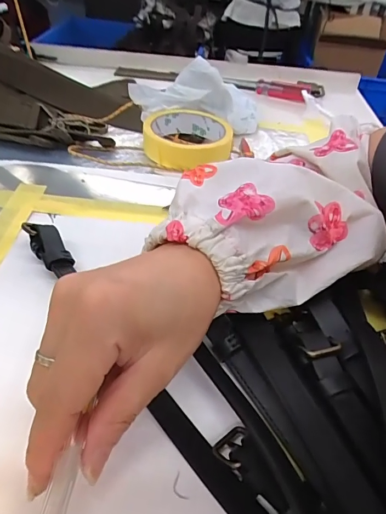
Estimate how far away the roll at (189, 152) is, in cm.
41.9
